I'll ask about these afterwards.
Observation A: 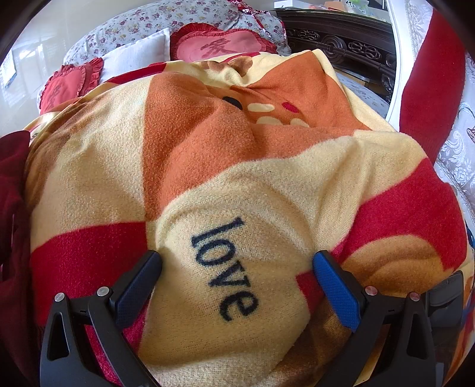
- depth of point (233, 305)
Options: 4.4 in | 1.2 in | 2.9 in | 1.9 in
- 2.9 in
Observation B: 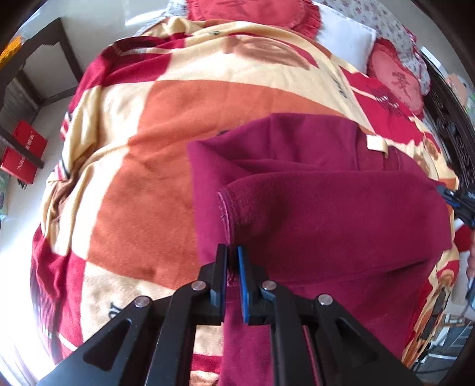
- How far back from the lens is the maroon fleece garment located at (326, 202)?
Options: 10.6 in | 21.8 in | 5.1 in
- 5.1 in
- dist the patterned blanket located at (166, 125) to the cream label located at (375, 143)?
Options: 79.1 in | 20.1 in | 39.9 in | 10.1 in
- 10.1 in
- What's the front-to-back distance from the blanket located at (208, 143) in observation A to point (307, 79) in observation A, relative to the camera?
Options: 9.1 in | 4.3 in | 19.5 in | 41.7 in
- 4.3 in
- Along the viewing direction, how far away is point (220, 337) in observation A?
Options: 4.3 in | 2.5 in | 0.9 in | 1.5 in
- 2.5 in
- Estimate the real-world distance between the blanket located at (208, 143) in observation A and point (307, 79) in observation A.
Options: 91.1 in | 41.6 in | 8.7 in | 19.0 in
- 8.7 in
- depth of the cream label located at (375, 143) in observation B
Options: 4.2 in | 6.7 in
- 6.7 in
